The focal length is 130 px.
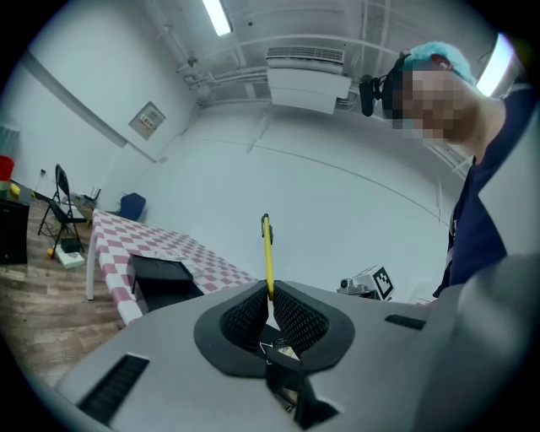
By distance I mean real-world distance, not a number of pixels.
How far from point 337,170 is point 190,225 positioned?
178.9 cm

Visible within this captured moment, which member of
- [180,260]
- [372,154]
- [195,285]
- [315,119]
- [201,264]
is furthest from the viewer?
[315,119]

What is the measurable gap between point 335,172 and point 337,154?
257 millimetres

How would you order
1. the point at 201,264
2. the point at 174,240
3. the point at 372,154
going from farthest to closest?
the point at 372,154 → the point at 174,240 → the point at 201,264

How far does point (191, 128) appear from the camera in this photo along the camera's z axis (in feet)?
6.65

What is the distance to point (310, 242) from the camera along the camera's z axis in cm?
108.7

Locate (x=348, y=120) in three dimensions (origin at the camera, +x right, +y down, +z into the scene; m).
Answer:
(1.108, -1.352, 1.359)

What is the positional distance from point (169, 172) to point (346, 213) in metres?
2.62

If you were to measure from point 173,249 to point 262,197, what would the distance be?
35.98 inches

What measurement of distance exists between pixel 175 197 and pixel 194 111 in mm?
2020

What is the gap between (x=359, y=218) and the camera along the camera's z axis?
1053 millimetres

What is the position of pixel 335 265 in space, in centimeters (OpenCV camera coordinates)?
(57.0, 42.6, 99.5)

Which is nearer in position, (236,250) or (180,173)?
(236,250)

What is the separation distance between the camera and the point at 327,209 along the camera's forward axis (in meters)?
1.13

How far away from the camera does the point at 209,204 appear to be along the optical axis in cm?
140.3

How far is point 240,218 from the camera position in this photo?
1.28 metres

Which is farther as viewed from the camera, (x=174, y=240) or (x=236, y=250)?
(x=236, y=250)

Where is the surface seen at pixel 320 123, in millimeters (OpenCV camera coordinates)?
(681, -1257, 1429)

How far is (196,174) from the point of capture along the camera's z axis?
159.5 cm

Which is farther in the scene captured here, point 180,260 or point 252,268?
point 252,268

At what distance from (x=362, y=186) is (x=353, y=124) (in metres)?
1.00

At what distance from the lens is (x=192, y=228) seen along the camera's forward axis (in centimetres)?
137.1

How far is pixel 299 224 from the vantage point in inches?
45.18
